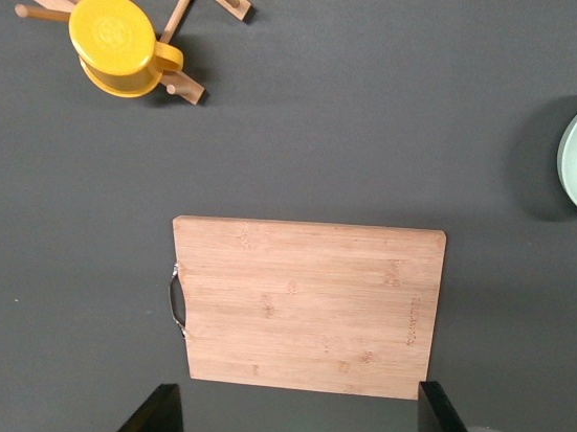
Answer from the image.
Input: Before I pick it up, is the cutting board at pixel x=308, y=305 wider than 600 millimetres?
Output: No.
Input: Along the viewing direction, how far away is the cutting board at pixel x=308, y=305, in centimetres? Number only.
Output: 52.1
